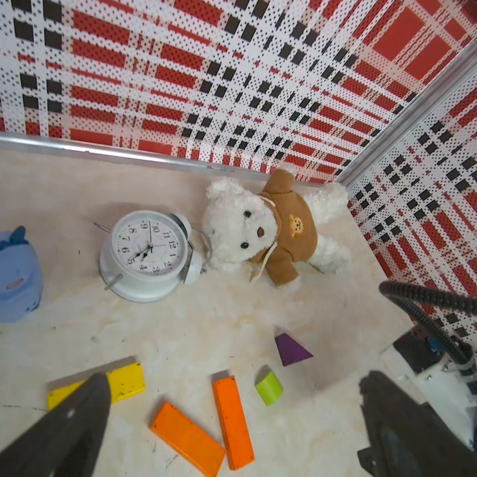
Q1. With y measured upward from the image's bottom edge, which of the clock or the yellow block seen at (126, 378) comes first when sorting by y descending?
A1. the clock

Q2. If the clock were slid straight up to the top edge of the photo, would it still be in the right half?
A2. no

Q3. Scanning the photo bottom row first and moving up, which gets encountered later, the yellow block seen at (126, 378) or the clock?
A3. the clock

Q4. To approach the orange bar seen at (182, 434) from its side facing away from the gripper, should you come in from the left or right, in the camera's view?
A4. left

